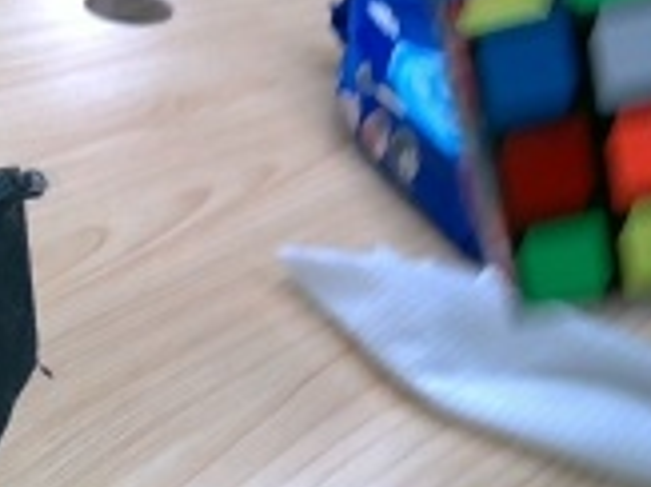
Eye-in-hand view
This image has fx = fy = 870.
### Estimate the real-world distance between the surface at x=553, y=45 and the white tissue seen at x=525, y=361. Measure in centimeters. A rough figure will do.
Approx. 13 cm

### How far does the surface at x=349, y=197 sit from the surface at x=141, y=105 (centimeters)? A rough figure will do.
Approx. 11 cm

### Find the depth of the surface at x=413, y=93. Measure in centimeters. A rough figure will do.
Approx. 40 cm

